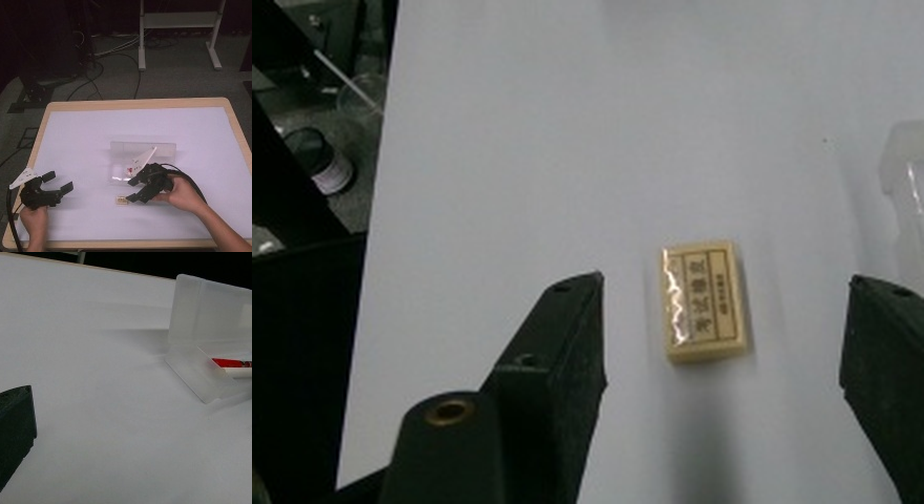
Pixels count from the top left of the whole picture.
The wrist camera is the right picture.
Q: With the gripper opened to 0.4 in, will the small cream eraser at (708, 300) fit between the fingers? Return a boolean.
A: False
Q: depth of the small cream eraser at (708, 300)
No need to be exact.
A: 6 in
